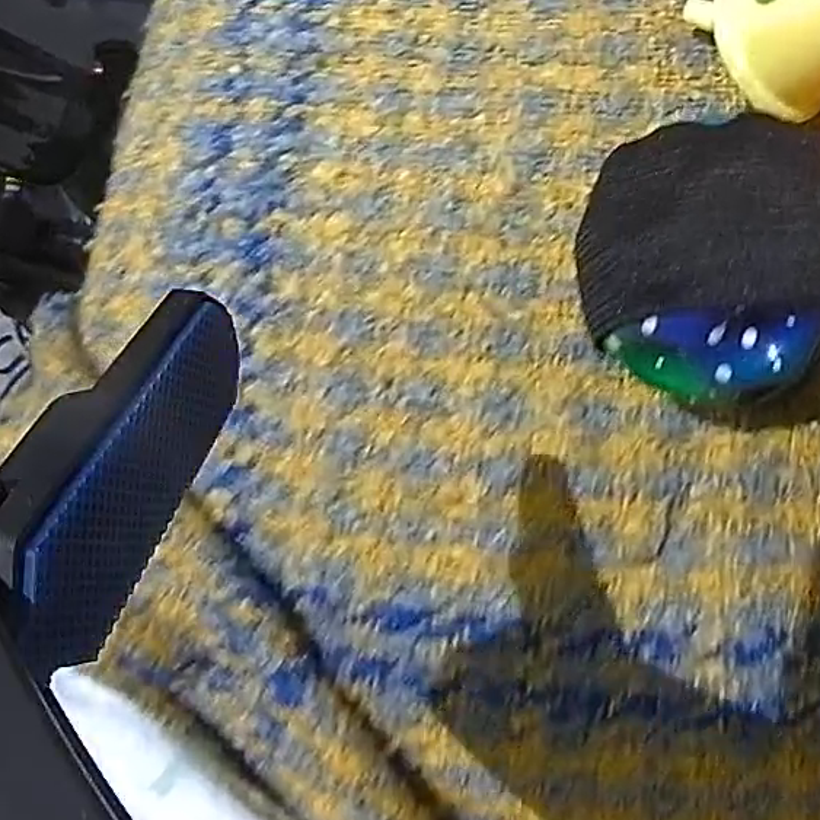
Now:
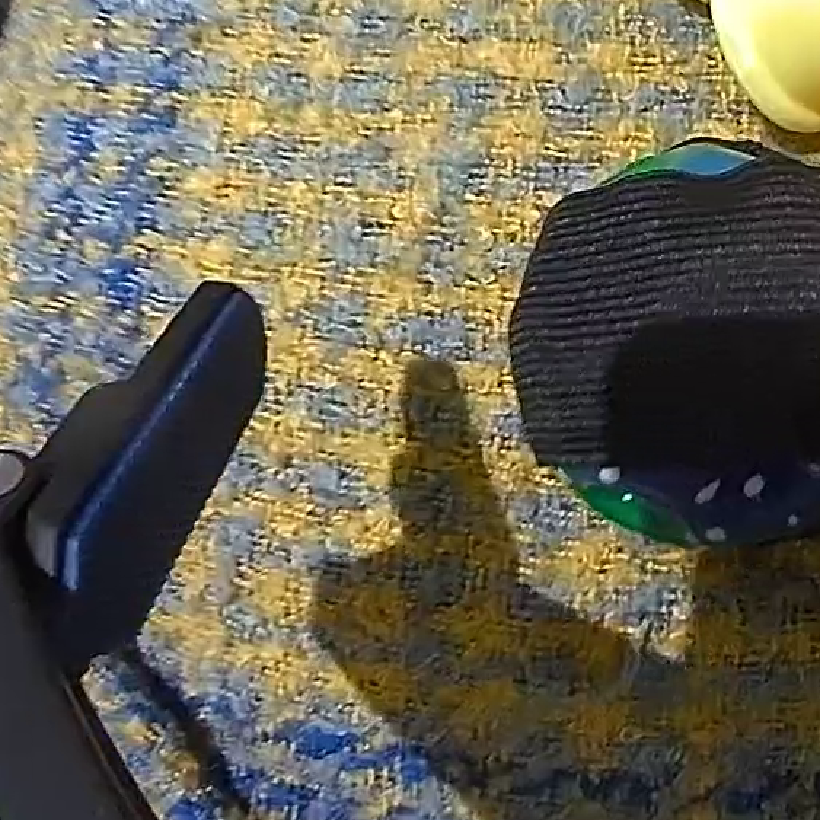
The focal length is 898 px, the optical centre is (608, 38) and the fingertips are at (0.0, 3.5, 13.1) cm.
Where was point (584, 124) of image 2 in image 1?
[623, 124]
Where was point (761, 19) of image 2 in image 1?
[748, 39]
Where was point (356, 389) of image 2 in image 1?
[447, 322]
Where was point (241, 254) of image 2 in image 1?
[356, 225]
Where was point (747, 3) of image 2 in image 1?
[739, 28]
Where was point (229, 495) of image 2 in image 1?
[338, 413]
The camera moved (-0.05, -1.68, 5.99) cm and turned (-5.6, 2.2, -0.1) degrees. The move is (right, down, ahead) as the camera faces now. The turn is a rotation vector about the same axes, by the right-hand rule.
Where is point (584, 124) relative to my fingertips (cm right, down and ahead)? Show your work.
Same point in image 1: (623, 124)
Lens distortion: small
Without the rotation = (623, 124) rotated by (5.6, -2.2, 0.1) degrees = (588, 36)
Parallax in y = 36 - 124 = -88 px
Pixels from centre = 36 - 38 = -2 px
Depth = (focal length × move down - pixels from centre × move ahead) / parallax = (898 × (-1.68) - (-2) × 5.99) / (-88) = (-1508.64 - (-11.98)) / (-88) = -1496.66 / (-88) = 17.0 cm
Right of the camera = (x - centre x) × depth / focal length = (584 - 608) × 17.0 / 898 = -0.5 cm
Down from the camera = (y - centre y) × depth / focal length = (124 - 38) × 17.0 / 898 = 1.6 cm
From the fingertips = (right, down, depth) - fingertips = (-0.5, 1.6, 17.0) - (0.0, 3.5, 13.1) = (-0.5, -1.9, 3.9) cm
Is that point where the fingertips would close? no
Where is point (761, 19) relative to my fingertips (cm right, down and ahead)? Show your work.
Same point in image 1: (748, 39)
Lens distortion: small
Without the rotation = (748, 39) rotated by (5.6, -2.2, 0.1) degrees = (713, -49)
Parallax in y = -49 - 19 = -68 px
Pixels from centre = -49 - 38 = -87 px
Depth = (focal length × move down - pixels from centre × move ahead) / parallax = (898 × (-1.68) - (-87) × 5.99) / (-68) = (-1508.64 - (-521.13)) / (-68) = -987.51 / (-68) = 14.5 cm
Right of the camera = (x - centre x) × depth / focal length = (761 - 608) × 14.5 / 898 = 2.5 cm
Down from the camera = (y - centre y) × depth / focal length = (19 - 38) × 14.5 / 898 = -0.3 cm
From the fingertips = (right, down, depth) - fingertips = (2.5, -0.3, 14.5) - (0.0, 3.5, 13.1) = (2.5, -3.8, 1.4) cm
Is that point where the fingertips would close? no
